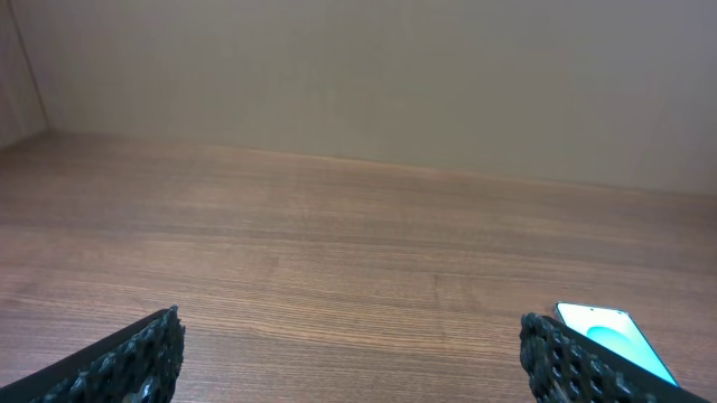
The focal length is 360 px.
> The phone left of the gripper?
No
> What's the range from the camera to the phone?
About 329 millimetres
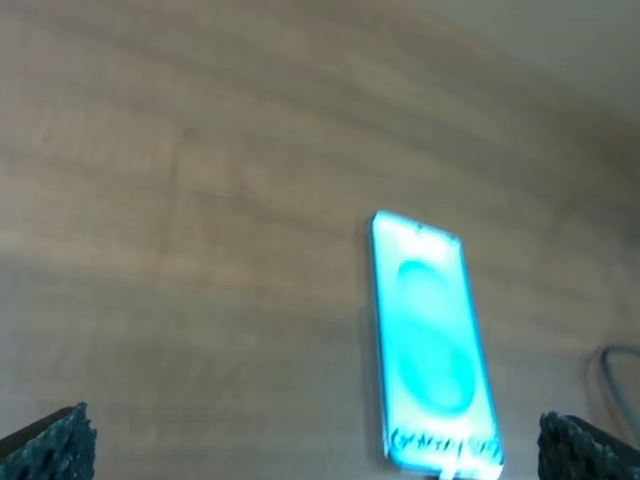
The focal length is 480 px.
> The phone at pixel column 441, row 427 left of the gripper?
No
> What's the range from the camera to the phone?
About 238 millimetres
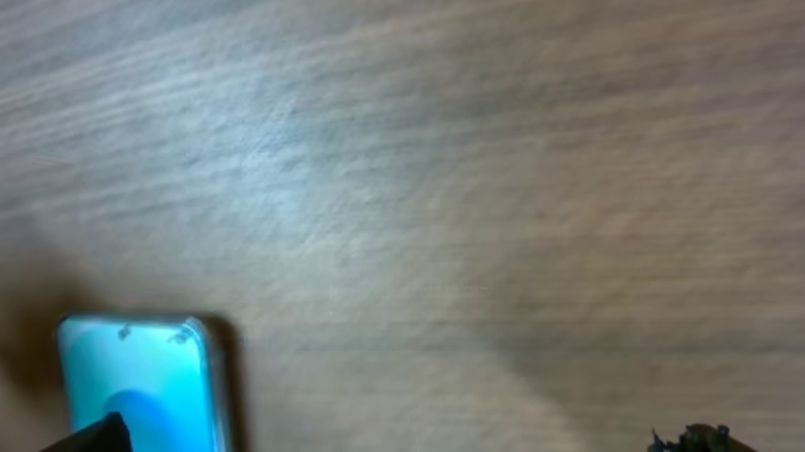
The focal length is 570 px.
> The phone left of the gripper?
Yes
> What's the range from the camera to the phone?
About 186 millimetres
